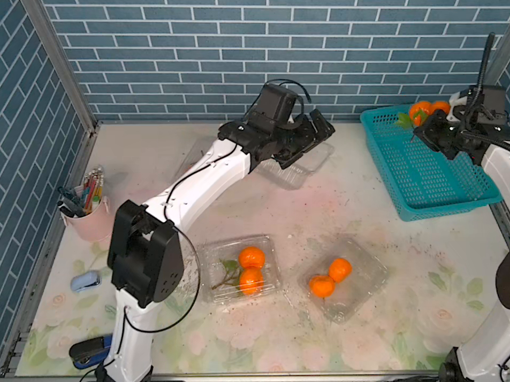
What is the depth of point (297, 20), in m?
1.000
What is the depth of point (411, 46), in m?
1.066
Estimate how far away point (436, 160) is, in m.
1.143
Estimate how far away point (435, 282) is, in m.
0.916
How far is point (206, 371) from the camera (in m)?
0.796
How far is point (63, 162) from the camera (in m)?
1.124
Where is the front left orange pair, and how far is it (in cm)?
(246, 273), 87.2 cm
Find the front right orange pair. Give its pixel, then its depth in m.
(340, 270), 0.882 m
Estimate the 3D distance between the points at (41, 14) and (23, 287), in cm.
65.9
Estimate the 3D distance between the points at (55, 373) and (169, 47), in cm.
79.7
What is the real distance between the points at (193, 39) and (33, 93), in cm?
42.0
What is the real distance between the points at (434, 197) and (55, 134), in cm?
104.6
